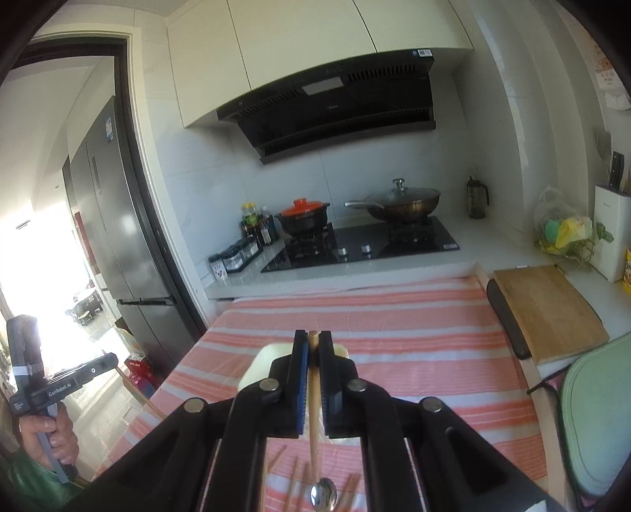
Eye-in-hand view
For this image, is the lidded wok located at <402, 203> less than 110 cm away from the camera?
Yes

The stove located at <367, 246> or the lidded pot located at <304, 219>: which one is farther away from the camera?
lidded pot

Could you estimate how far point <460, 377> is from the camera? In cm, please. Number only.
35.9

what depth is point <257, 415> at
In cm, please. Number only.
6.3

